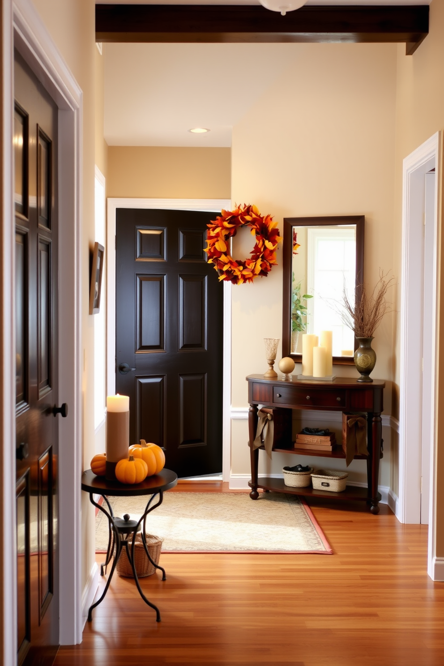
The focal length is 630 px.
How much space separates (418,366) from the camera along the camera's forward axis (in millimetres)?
4012

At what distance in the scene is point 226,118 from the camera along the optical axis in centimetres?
463

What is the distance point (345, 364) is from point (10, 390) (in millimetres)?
3279

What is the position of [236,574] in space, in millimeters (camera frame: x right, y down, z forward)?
(74, 1221, 3193)

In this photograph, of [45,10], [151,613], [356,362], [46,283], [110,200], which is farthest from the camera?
[110,200]

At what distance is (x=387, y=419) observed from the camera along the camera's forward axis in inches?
176

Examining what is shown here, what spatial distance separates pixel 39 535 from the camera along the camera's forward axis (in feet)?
7.05

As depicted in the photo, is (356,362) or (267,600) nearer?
(267,600)

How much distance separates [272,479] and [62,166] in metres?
2.98

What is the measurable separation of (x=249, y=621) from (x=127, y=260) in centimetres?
309

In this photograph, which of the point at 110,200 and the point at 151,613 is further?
the point at 110,200

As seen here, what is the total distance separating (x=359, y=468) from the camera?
15.1 feet

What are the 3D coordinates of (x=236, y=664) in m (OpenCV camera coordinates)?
(0.05, 1.25, 2.38)

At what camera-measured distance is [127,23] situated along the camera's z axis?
11.3ft

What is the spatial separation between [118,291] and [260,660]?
10.7 ft

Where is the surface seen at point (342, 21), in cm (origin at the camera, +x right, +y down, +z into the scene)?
(67, -173, 352)

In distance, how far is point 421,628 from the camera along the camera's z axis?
2670 mm

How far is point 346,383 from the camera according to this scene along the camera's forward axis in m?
4.20

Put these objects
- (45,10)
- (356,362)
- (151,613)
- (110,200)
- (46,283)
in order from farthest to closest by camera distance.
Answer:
(110,200) > (356,362) > (151,613) > (46,283) > (45,10)

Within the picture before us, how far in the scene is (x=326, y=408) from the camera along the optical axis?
166 inches

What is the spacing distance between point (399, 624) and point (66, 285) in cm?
199

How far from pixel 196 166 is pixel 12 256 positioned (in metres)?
3.87

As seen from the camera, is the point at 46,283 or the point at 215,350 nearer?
the point at 46,283
